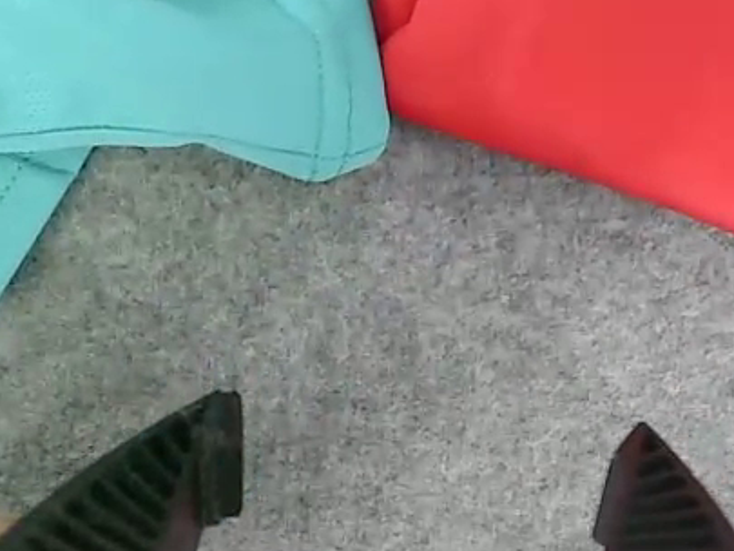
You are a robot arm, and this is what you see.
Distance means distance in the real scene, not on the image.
The distance of the spot at (390, 548) from the spot at (66, 122) is about 143 mm.
Between the spot at (638, 4) and the spot at (506, 303), the greater distance from the camera belongs to the spot at (506, 303).
The scene depth at the spot at (125, 256) is 195 mm.
Of the spot at (551, 345) and the spot at (66, 122), the one in front from the camera's view is the spot at (66, 122).
